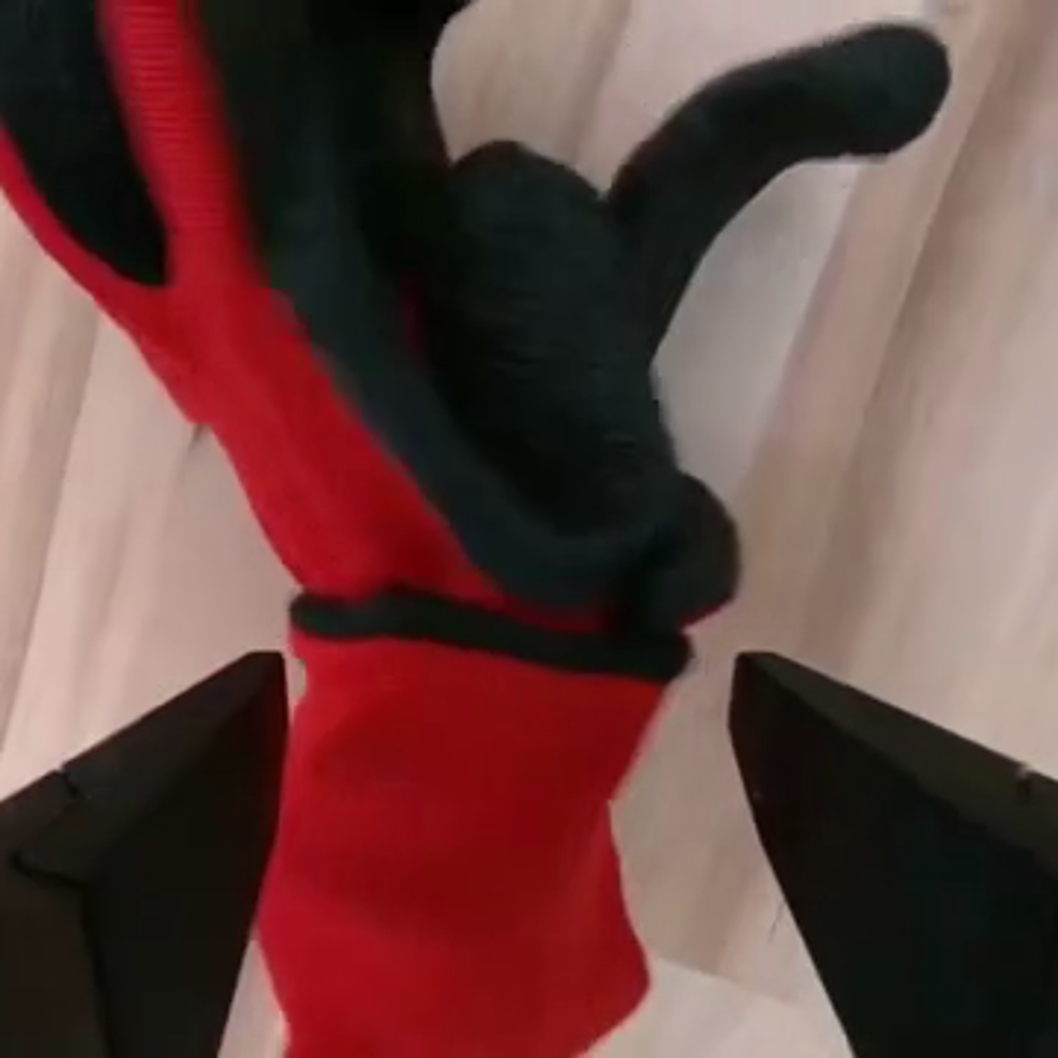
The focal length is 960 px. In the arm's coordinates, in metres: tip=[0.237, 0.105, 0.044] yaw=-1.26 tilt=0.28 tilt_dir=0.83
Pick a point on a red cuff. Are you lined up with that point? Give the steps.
Red cuff: pixel (456, 853)
Where the gripper would land: (519, 703)
Gap right in the picture ≈ -0.007 m
Gap up in the picture ≈ -0.019 m
Picture right, in the arm's axes = (cos(yaw), sin(yaw)) = (cos(-1.26), sin(-1.26)) = (0.306, -0.952)
Picture up, in the arm's axes = (-sin(yaw), cos(yaw)) = (0.952, 0.306)
Move = gap right × picture right + gap up × picture up = -0.007 × (0.306, -0.952) + (-0.019) × (0.952, 0.306) = (-0.020, 0.001) m
Target = tip + move = (0.237, 0.105) + (-0.020, 0.001) = (0.217, 0.106) m
Distance to move = √((-0.020)² + 0.001²) = 0.02002 m
Lined up (within 0.02 m)? 0.02002 ≥ 0.02, so no
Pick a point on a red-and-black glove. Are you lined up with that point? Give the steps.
Red-and-black glove: pixel (424, 442)
Where the gripper would land: (519, 703)
Gap right in the picture ≈ -0.010 m
Gap up in the picture ≈ 0.030 m
Picture right, in the arm's axes = (cos(yaw), sin(yaw)) = (cos(-1.26), sin(-1.26)) = (0.306, -0.952)
Picture up, in the arm's axes = (-sin(yaw), cos(yaw)) = (0.952, 0.306)
Move = gap right × picture right + gap up × picture up = -0.010 × (0.306, -0.952) + 0.030 × (0.952, 0.306) = (0.025, 0.019) m
Target = tip + move = (0.237, 0.105) + (0.025, 0.019) = (0.262, 0.124) m
Distance to move = √(0.025² + 0.019²) = 0.031 m
Lined up (within 0.02 m)? 0.031 ≥ 0.02, so no
